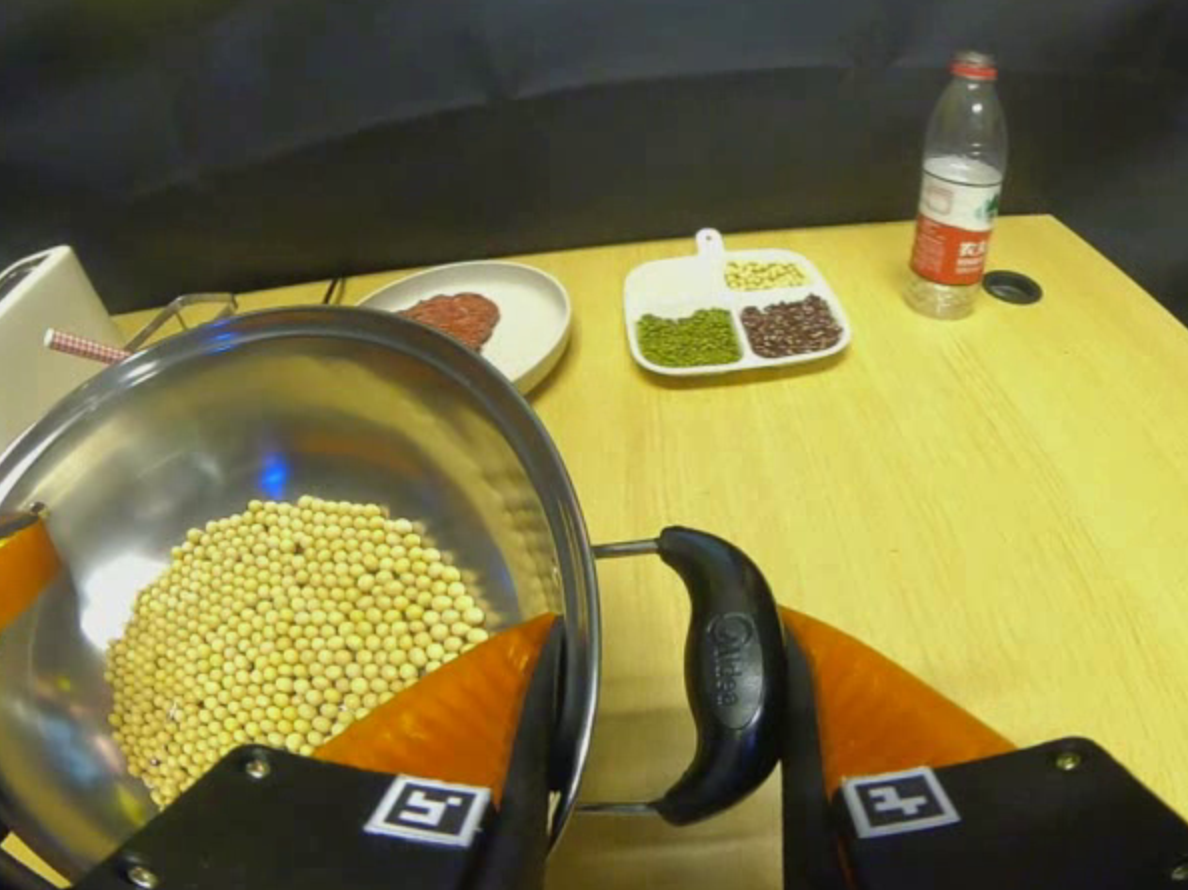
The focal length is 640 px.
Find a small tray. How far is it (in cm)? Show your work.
Location: (677, 287)
Opposite edges: (624, 312), (831, 289)
Apparent span = sqrt((831 - 624)**2 + (312 - 289)**2) = 208 px
Physical span ~ 16.5 cm
Distance from the camera = focal length * physical span / apparent span = 640 * 16.5 / 208 = 50.8 cm
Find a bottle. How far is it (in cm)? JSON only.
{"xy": [971, 143], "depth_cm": 39.0}
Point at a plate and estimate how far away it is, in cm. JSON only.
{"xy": [535, 317], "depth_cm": 50.8}
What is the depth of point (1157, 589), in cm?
24.4
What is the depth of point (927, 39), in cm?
48.7
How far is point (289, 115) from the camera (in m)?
0.51
